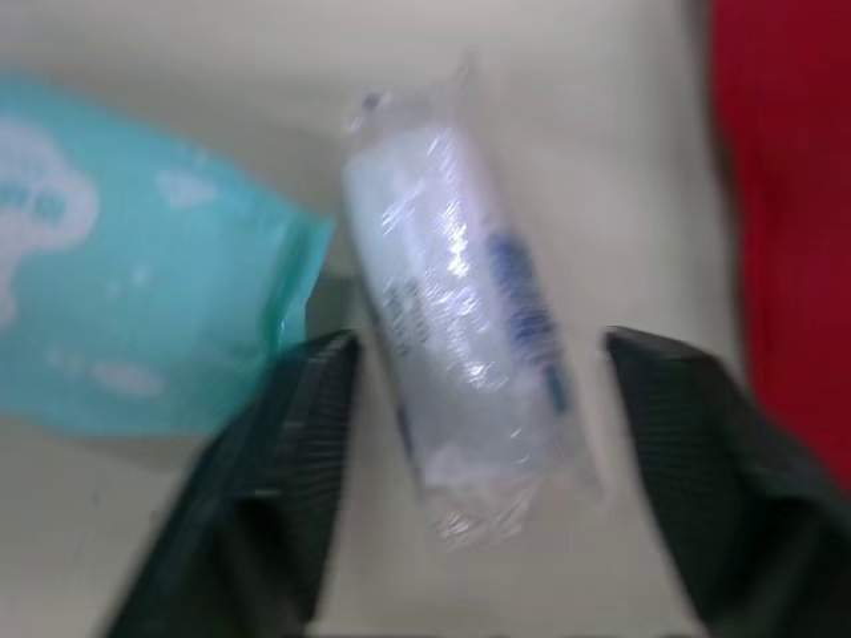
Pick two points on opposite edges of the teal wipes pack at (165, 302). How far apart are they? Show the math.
Real span ≈ 5.1 cm
Edge pixels: (165, 134), (165, 433)
Span in pixels = 433 − 134 = 299 px
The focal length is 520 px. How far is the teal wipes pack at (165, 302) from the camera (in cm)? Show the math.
Distance from the camera = focal length × real span / span in pixels = 520 × 5.1 / 299 = 8.9 cm
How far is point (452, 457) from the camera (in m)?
0.091
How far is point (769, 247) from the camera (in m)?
0.121
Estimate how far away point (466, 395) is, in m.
0.091
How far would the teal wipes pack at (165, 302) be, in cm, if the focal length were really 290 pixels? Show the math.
Distance from the camera = focal length × real span / span in pixels = 290 × 5.1 / 299 = 4.9 cm
